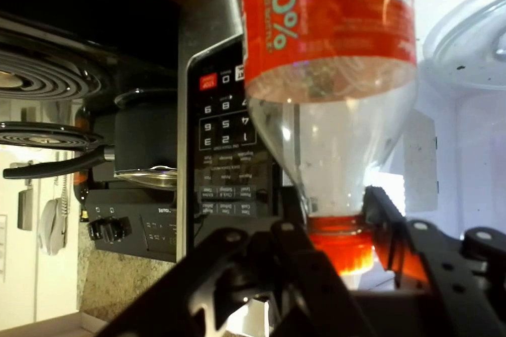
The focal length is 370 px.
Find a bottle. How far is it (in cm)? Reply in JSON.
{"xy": [329, 42], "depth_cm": 12.8}
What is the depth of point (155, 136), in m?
0.46
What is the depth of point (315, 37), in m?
0.13
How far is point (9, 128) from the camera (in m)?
0.70
